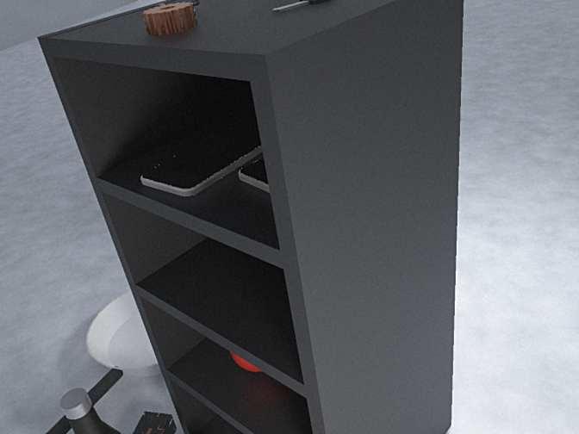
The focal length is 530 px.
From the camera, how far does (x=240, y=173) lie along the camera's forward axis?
0.50 meters

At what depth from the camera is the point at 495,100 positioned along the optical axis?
1783 millimetres

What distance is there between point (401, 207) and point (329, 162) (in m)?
0.13

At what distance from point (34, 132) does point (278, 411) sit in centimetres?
199.8

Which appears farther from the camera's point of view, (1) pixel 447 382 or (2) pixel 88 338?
(2) pixel 88 338

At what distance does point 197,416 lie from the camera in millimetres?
777

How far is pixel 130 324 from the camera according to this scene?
1.04m

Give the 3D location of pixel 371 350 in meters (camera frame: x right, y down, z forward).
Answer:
(0.078, 0.127, 0.507)

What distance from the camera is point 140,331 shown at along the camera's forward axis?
1.02 meters

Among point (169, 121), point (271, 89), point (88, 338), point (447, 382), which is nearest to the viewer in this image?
point (271, 89)

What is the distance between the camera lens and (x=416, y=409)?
2.095ft

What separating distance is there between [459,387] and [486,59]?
1715mm

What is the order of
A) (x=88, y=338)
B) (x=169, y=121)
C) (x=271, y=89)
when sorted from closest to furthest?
1. (x=271, y=89)
2. (x=169, y=121)
3. (x=88, y=338)

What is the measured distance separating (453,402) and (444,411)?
3.26 inches

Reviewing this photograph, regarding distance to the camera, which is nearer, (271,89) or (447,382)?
(271,89)

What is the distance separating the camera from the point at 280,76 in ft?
1.05

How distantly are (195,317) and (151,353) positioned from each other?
0.45m

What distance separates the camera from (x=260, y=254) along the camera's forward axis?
41.1 centimetres

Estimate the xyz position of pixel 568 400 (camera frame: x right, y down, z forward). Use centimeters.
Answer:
(40.1, 26.5, 77.0)

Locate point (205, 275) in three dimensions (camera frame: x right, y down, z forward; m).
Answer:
(-0.100, 0.069, 0.627)

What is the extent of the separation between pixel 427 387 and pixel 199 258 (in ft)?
1.06

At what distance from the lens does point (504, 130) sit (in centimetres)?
157.3
